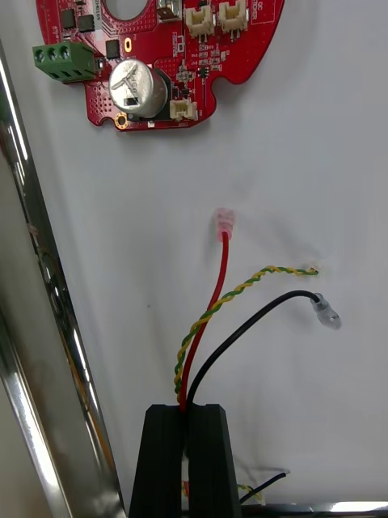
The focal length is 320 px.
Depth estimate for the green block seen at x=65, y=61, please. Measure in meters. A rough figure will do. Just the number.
0.11
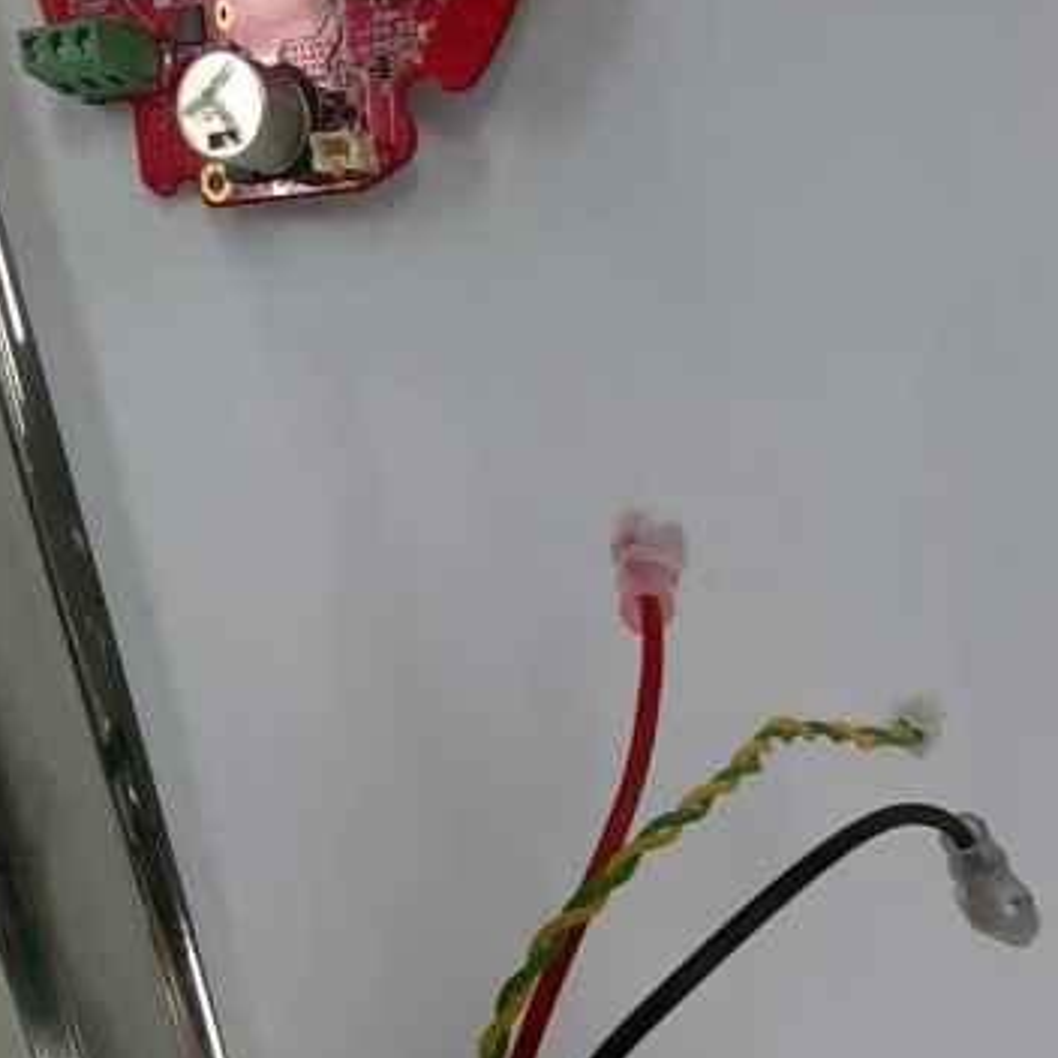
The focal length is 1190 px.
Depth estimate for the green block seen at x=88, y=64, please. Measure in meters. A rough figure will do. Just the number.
0.19
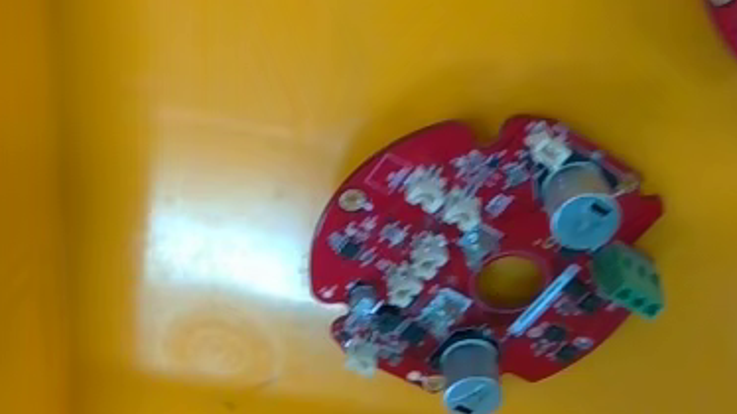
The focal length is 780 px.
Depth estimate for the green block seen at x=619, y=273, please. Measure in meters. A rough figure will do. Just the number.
0.20
